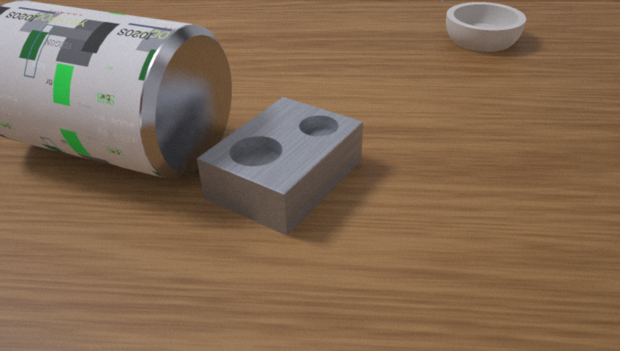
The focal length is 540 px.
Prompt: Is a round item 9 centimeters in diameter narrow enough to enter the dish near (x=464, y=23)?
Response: Nope.

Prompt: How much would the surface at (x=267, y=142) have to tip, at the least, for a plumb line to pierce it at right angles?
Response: Roughly 90 degrees.

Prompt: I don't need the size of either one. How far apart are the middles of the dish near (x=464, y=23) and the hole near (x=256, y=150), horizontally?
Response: Roughly 23 centimeters.

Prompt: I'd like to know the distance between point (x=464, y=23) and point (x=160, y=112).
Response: Roughly 27 centimeters.

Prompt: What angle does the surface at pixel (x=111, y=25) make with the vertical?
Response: Roughly 83 degrees.

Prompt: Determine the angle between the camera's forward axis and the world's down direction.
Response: Roughly 53 degrees.

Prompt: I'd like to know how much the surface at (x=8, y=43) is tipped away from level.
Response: Roughly 38 degrees.

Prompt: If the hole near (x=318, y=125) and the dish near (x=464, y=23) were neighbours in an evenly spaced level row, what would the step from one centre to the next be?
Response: Roughly 20 centimeters.

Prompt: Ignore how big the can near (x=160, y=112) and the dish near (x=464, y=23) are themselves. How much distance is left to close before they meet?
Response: Roughly 18 centimeters.

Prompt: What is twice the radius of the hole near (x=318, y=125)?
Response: Roughly 2 centimeters.

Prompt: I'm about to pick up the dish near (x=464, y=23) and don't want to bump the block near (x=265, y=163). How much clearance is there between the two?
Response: Roughly 15 centimeters.

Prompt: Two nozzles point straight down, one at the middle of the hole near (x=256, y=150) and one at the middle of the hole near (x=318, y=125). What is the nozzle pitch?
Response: Roughly 4 centimeters.

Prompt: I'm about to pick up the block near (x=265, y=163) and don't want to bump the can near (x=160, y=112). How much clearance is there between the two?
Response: Roughly 1 centimeter.

